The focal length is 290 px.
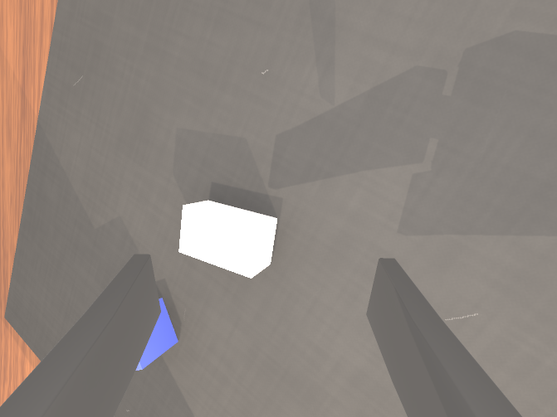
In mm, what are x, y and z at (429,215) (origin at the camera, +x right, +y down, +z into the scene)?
(62, 3, 123)

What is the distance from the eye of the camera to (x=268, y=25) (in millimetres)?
139

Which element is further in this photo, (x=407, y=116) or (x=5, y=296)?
(x=5, y=296)

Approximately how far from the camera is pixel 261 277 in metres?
0.161

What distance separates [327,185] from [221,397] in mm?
150

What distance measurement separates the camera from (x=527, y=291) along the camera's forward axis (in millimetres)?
114

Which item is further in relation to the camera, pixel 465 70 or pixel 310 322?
pixel 310 322

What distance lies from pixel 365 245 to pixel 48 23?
26.3 cm

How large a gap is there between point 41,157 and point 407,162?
266 millimetres

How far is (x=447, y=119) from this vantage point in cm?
11.6

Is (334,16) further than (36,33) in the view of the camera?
No

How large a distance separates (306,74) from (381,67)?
0.107 ft

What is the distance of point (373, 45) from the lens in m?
0.122

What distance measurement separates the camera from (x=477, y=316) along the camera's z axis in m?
0.122

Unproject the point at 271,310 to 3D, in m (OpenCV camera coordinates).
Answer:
(-0.004, 0.056, 0.161)

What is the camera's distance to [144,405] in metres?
0.218

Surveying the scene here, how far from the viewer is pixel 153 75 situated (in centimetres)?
17.1
